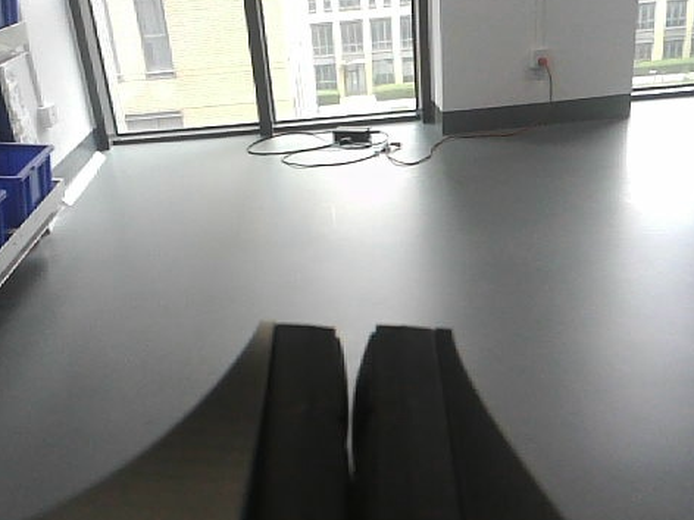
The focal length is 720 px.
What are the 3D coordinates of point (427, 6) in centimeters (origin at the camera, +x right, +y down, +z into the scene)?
(36.4, -115.2, 323.0)

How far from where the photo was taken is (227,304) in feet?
6.58

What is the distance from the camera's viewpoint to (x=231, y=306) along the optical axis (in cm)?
200.3

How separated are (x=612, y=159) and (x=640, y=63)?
908mm

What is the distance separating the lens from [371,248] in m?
2.25

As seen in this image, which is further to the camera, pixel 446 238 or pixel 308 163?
pixel 308 163

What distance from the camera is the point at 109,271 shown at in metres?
2.25

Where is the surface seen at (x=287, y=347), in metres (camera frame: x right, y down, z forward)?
(-0.009, 0.013, 0.110)

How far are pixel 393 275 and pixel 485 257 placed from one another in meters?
0.28

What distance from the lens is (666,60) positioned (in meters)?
3.40

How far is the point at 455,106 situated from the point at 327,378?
10.509ft

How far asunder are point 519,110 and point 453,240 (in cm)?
120.8

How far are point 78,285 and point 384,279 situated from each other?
36.38 inches

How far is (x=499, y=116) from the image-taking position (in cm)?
321.3

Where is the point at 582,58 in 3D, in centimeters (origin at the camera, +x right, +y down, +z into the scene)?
(102.1, -87.7, 311.7)

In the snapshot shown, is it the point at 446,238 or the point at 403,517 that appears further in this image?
the point at 446,238

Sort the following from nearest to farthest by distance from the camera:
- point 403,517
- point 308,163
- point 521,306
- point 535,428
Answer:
1. point 403,517
2. point 535,428
3. point 521,306
4. point 308,163

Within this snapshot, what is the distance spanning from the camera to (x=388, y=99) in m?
3.52

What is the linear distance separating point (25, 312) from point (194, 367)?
0.63 metres

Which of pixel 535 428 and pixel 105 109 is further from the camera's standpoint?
pixel 105 109

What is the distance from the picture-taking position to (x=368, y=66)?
3.46 m

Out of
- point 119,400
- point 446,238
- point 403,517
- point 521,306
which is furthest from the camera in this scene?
point 446,238

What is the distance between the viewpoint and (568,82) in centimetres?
316.0
